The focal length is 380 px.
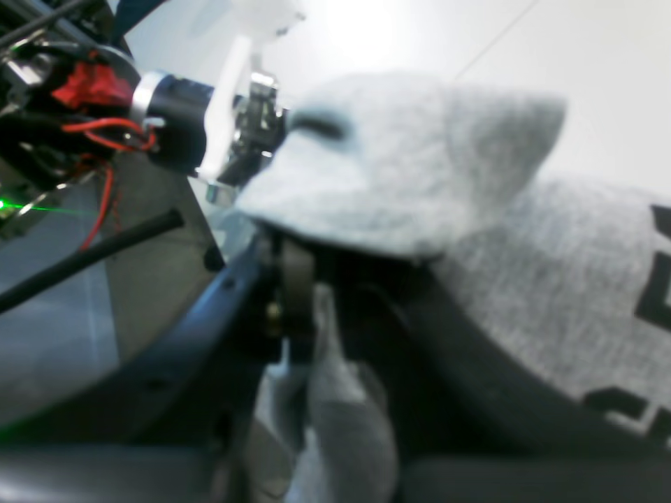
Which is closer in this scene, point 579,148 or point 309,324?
point 309,324

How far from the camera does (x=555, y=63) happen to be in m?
0.226

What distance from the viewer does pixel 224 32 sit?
0.441 metres

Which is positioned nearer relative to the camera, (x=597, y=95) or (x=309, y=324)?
(x=309, y=324)

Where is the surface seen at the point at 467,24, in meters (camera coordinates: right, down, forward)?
(0.091, -0.158, 0.269)

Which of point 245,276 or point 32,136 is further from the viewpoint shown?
point 32,136

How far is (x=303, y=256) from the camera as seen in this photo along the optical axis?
3.44 inches

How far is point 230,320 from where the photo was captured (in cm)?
7.2

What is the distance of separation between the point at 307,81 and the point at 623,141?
240 mm

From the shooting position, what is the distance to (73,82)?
0.683ft

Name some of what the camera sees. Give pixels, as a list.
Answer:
- T-shirt (502,266)

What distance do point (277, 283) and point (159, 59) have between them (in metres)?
0.552

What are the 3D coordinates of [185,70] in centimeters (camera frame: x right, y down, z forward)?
(-18.3, -22.1, 46.1)

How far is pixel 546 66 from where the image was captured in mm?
228

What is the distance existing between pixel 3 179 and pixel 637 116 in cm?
33.6

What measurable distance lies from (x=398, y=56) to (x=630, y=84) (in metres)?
0.150

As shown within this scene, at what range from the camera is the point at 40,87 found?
20.4 cm

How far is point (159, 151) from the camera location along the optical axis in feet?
0.713
